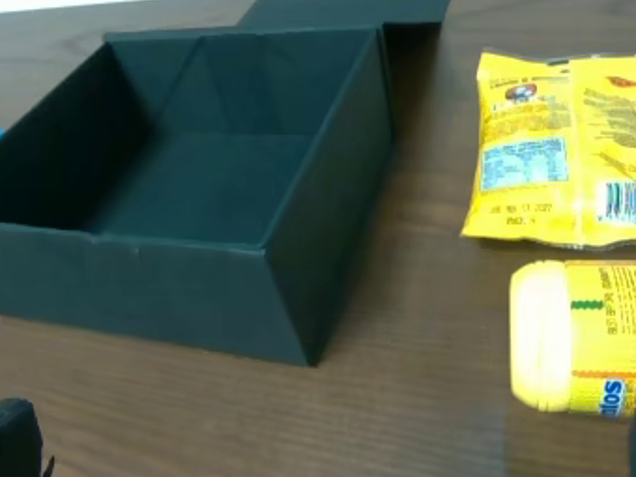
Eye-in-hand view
Operator: Which one are the fingertips closer to: the yellow packet @ x=569, y=186 or the box @ x=154, y=216?
Robot: Pretty sure it's the yellow packet.
